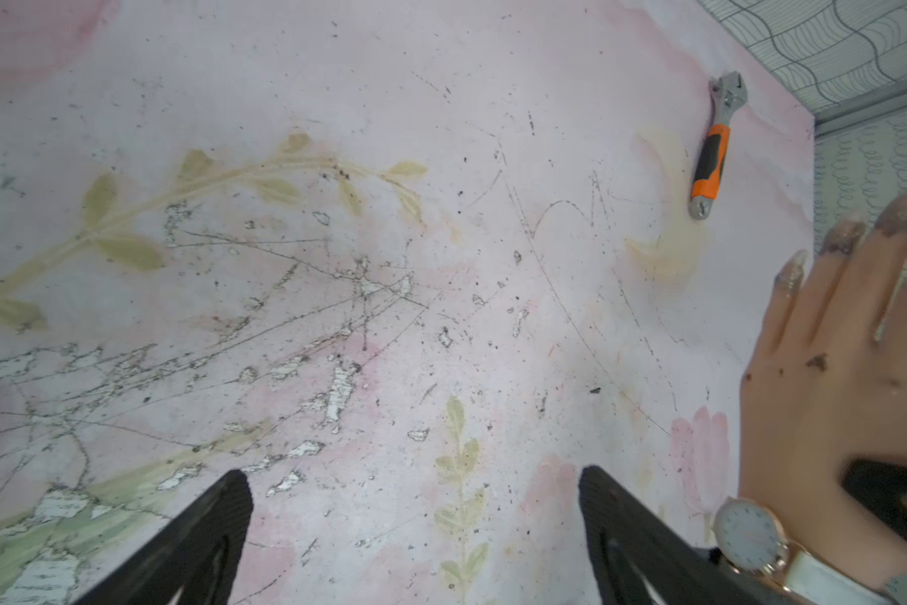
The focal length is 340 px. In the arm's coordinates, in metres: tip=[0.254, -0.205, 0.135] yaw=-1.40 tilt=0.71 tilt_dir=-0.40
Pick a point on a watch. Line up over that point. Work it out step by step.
Watch: at (760, 551)
Spot straight below the gripper: (330, 410)
Error right in the picture ≈ 0.175 m
Error up in the picture ≈ -0.055 m
Picture right, in the arm's axes = (cos(yaw), sin(yaw)) = (cos(-1.40), sin(-1.40)) = (0.170, -0.985)
Picture up, in the arm's axes = (-sin(yaw), cos(yaw)) = (0.985, 0.170)
Move = error right × picture right + error up × picture up = 0.175 × (0.170, -0.985) + (-0.055) × (0.985, 0.170) = (-0.024, -0.182) m
Target = tip + move = (0.254, -0.205) + (-0.024, -0.182) = (0.230, -0.387) m
Length of the move = √((-0.024)² + (-0.182)²) = 0.184 m
Lined up before the move (within 0.02 m)? 0.184 ≥ 0.02, so no
